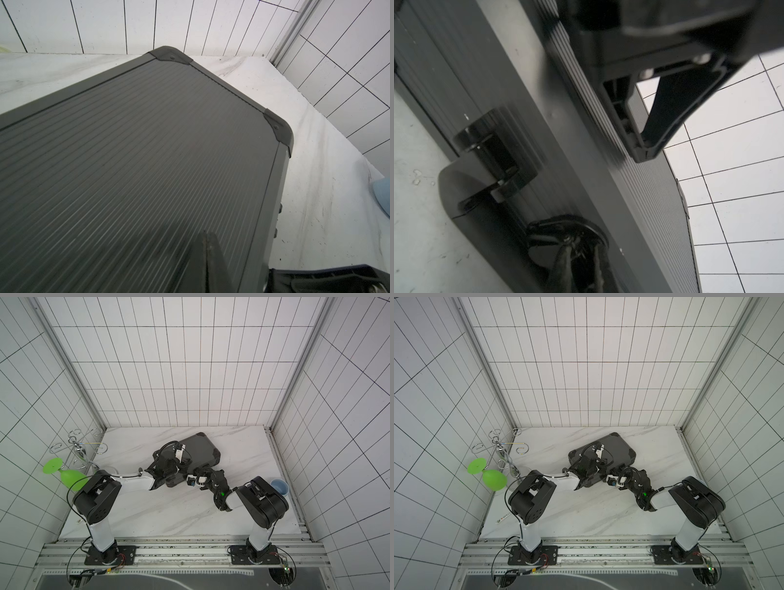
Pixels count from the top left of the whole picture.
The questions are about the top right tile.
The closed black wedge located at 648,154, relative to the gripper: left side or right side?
right

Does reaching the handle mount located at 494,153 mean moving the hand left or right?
left

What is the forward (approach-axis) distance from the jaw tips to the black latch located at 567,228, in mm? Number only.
7

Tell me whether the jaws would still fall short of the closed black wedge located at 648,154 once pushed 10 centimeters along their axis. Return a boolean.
False

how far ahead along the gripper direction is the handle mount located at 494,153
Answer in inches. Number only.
0.3

